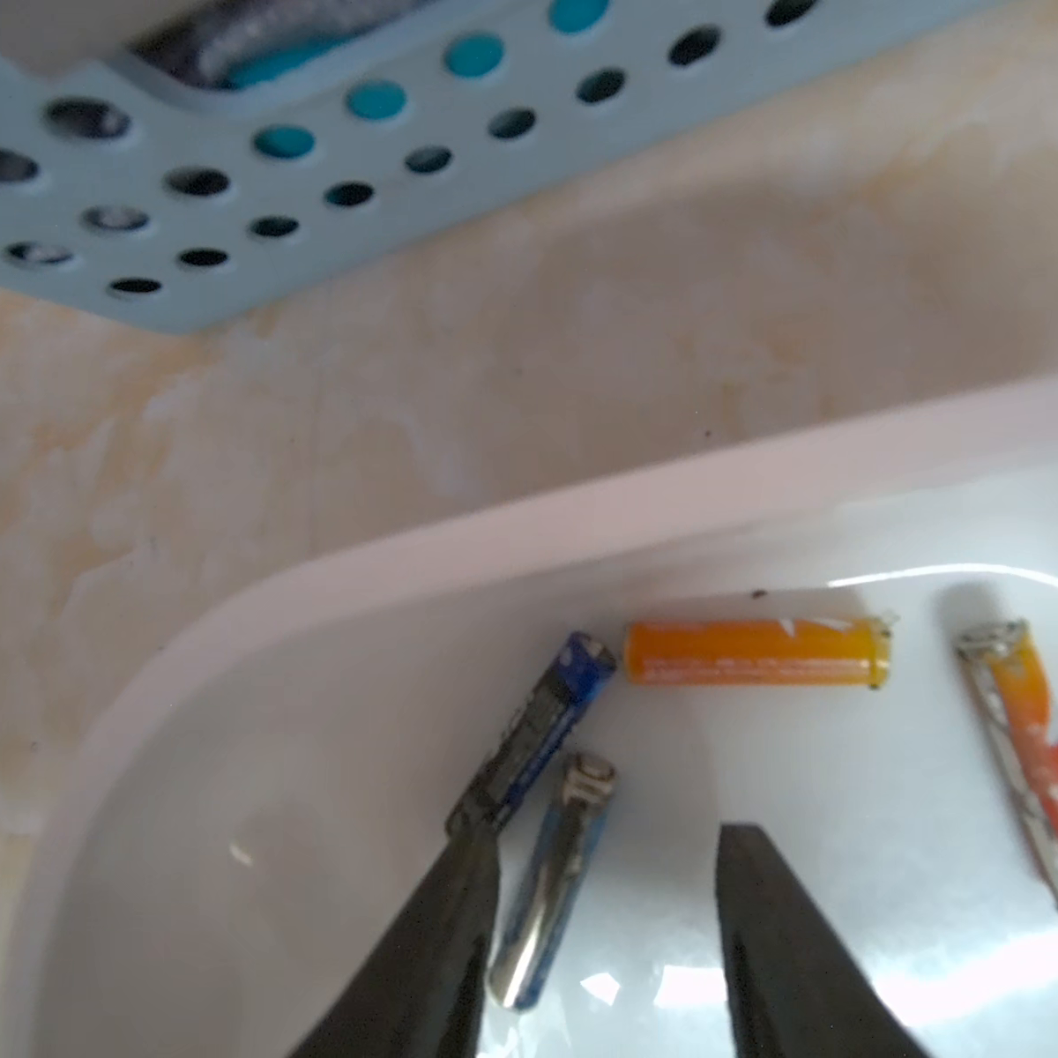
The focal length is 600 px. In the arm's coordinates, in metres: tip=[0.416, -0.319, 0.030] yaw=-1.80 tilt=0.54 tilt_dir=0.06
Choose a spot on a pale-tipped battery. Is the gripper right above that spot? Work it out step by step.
Pale-tipped battery: pixel (568, 839)
Spot straight below the gripper: (618, 815)
Error right in the image ≈ -0.009 m
Error up in the image ≈ -0.003 m
Image right, in the arm's axes = (cos(yaw), sin(yaw)) = (cos(-1.80), sin(-1.80)) = (-0.227, -0.974)
Image up, in the arm's axes = (-sin(yaw), cos(yaw)) = (0.974, -0.227)
Move = error right × image right + error up × image up = -0.009 × (-0.227, -0.974) + (-0.003) × (0.974, -0.227) = (-0.001, 0.009) m
Goal = tip + move = (0.416, -0.319) + (-0.001, 0.009) = (0.415, -0.310) m
Length of the move = √((-0.001)² + 0.009²) = 0.009 m
Lined up (within 0.02 m)? 0.009 < 0.02, so yes
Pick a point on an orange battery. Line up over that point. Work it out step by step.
Orange battery: pixel (802, 651)
Spot straight below the gripper: (618, 815)
Error right in the image ≈ 0.032 m
Error up in the image ≈ 0.030 m
Image right, in the arm's axes = (cos(yaw), sin(yaw)) = (cos(-1.80), sin(-1.80)) = (-0.227, -0.974)
Image up, in the arm's axes = (-sin(yaw), cos(yaw)) = (0.974, -0.227)
Move = error right × image right + error up × image up = 0.032 × (-0.227, -0.974) + 0.030 × (0.974, -0.227) = (0.022, -0.038) m
Goal = tip + move = (0.416, -0.319) + (0.022, -0.038) = (0.438, -0.357) m
Length of the move = √(0.022² + (-0.038)²) = 0.044 m
Already lined up (within 0.02 m)? 0.044 ≥ 0.02, so no
